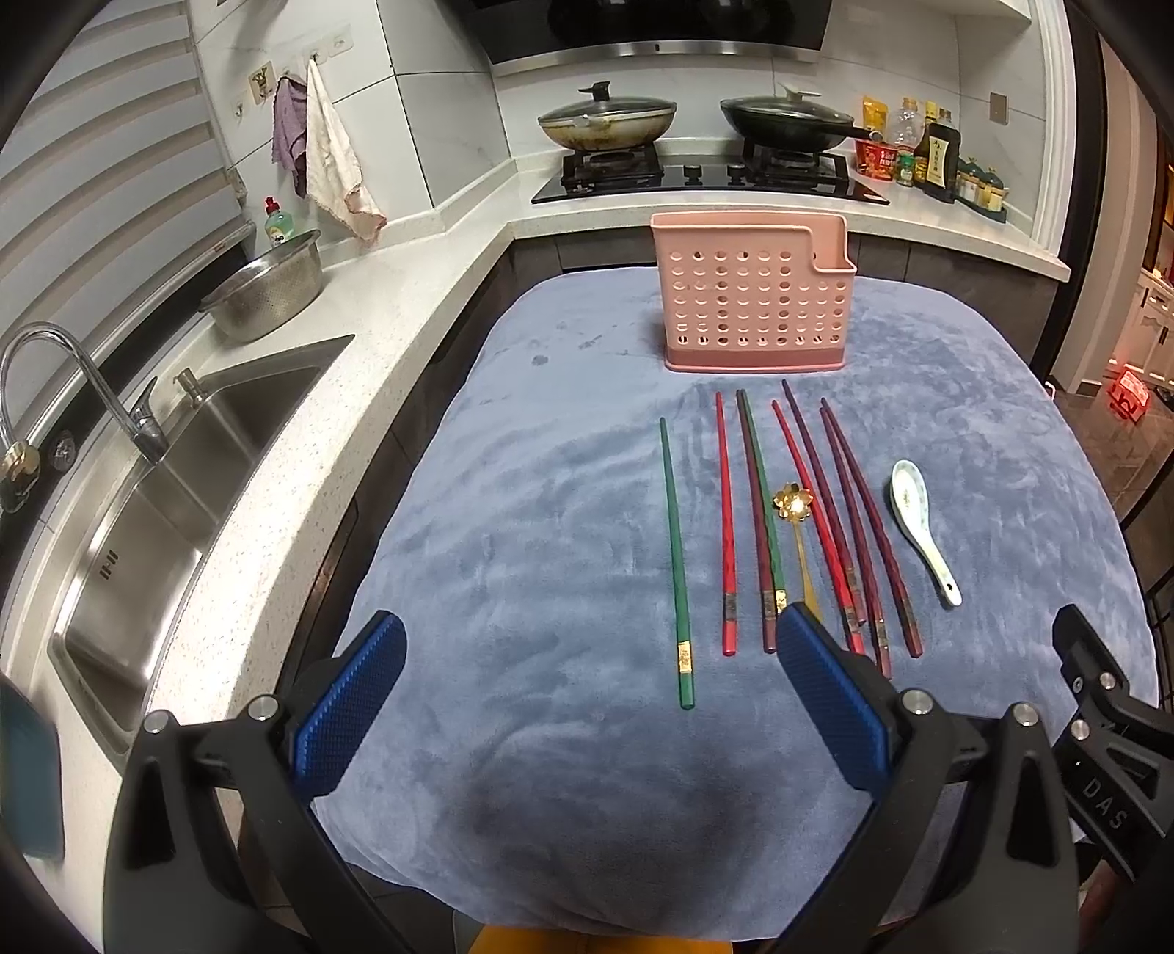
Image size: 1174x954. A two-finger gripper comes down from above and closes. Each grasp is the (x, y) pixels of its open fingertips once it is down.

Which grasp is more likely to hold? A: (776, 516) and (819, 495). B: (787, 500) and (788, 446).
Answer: A

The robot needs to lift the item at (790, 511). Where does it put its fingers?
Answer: [[790, 535], [791, 474]]

